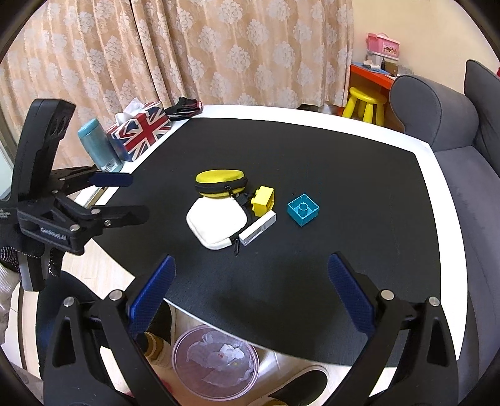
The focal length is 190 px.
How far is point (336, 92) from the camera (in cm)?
113.5
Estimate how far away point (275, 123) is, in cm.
45.0
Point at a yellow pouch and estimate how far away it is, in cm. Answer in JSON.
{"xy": [220, 183], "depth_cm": 25.6}
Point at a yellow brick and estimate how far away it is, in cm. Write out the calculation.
Pixel: (264, 200)
Opposite edges: (257, 216), (267, 186)
Size in the image = √((267 - 257)² + (216 - 186)²) = 32 px
Actual size ≈ 4.4 cm
Distance from the camera = focal length · actual size / size in the image = 190 · 4.4 / 32 = 26.1 cm
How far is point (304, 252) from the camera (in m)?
0.233
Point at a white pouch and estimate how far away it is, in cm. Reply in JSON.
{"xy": [216, 223], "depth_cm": 25.5}
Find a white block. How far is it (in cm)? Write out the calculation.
Pixel: (257, 231)
Opposite edges: (240, 242), (275, 214)
Size in the image = √((275 - 240)² + (242 - 214)²) = 45 px
Actual size ≈ 5.9 cm
Distance from the camera = focal length · actual size / size in the image = 190 · 5.9 / 45 = 24.9 cm
